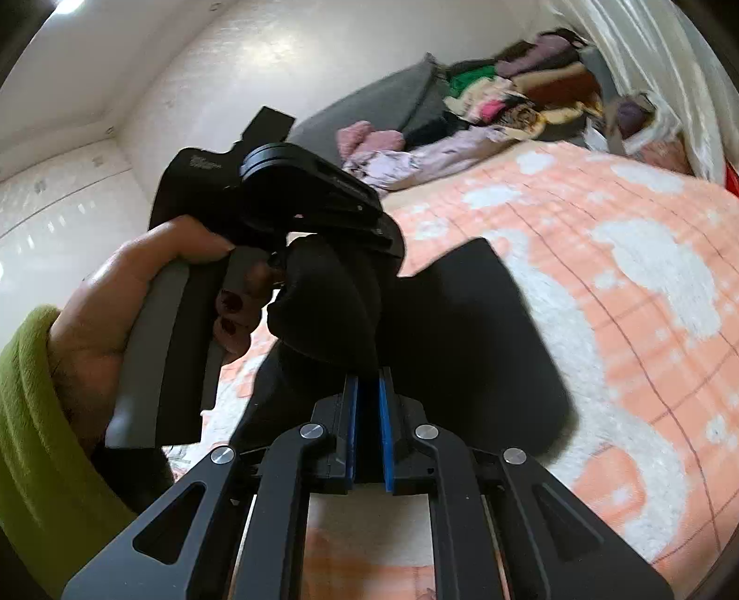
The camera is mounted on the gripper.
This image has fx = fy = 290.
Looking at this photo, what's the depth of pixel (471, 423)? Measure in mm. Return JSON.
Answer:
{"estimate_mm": 145}
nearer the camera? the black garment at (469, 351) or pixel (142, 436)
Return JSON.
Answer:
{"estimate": "pixel (142, 436)"}
